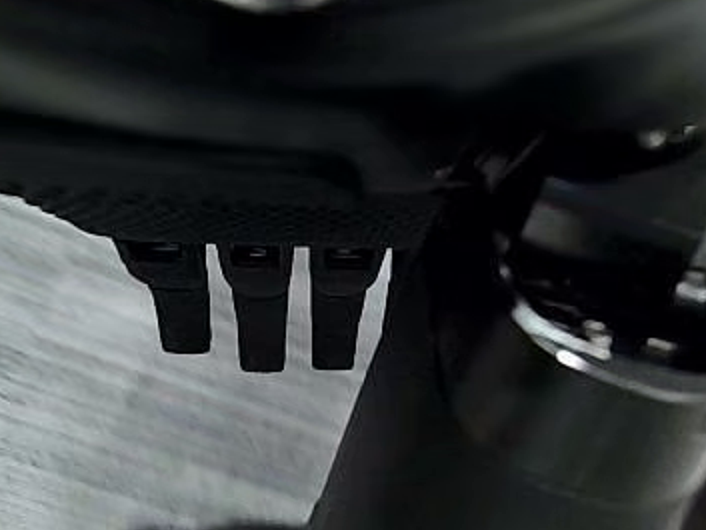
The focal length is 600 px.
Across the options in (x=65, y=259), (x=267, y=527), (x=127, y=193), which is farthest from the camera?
(x=65, y=259)

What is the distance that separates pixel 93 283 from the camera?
21.52 inches

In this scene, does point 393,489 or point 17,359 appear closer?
point 393,489

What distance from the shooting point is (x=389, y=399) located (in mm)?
67

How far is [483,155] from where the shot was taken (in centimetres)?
6.1

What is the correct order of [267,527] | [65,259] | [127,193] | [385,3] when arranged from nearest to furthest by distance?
1. [385,3]
2. [127,193]
3. [267,527]
4. [65,259]

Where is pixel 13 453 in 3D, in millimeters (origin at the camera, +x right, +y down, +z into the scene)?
(-291, 160, 487)

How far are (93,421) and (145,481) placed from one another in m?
0.070

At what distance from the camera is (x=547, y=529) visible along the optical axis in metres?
0.058

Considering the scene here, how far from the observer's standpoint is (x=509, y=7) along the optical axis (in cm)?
4.9

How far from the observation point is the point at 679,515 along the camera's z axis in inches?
2.44

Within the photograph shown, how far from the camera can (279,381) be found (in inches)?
21.70

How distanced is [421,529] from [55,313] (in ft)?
1.786

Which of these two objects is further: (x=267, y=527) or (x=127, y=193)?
(x=267, y=527)

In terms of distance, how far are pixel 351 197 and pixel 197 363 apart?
50.5 centimetres

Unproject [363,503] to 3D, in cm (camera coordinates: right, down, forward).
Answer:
(0.1, 2.8, 6.8)

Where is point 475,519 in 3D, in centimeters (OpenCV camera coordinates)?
(1.3, 2.6, 5.9)

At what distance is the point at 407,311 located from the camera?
66 mm

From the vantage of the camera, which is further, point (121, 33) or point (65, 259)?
point (65, 259)

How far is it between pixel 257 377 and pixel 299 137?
0.511 m

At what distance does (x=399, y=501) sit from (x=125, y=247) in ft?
0.240

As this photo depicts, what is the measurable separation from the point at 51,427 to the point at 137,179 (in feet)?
1.707

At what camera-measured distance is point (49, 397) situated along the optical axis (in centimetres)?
50.7
